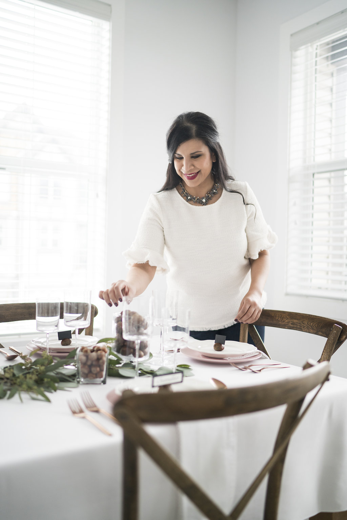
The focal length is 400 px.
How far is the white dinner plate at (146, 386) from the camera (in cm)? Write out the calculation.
Edge pixels: (114, 386), (211, 383)
Actual size ≈ 21.1 cm
Apparent size = √((211 − 114)² + (386 − 383)²) = 97 px
Distance = focal length × actual size / apparent size = 400 × 21.1 / 97 = 87.0 cm
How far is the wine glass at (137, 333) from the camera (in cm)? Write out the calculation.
Edge pixels: (137, 298), (137, 376)
Actual size ≈ 19.2 cm
Apparent size = 376 − 298 = 78 px
Distance = focal length × actual size / apparent size = 400 × 19.2 / 78 = 98.5 cm
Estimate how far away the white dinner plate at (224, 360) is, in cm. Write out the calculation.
Edge pixels: (180, 352), (261, 357)
Actual size ≈ 24.4 cm
Apparent size = √((261 − 180)² + (357 − 352)²) = 81 px
Distance = focal length × actual size / apparent size = 400 × 24.4 / 81 = 120.5 cm
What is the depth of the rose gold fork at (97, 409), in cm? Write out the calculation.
Edge pixels: (83, 391), (118, 424)
Actual size ≈ 9.7 cm
Apparent size = √((118 − 83)² + (424 − 391)²) = 48 px
Distance = focal length × actual size / apparent size = 400 × 9.7 / 48 = 80.8 cm
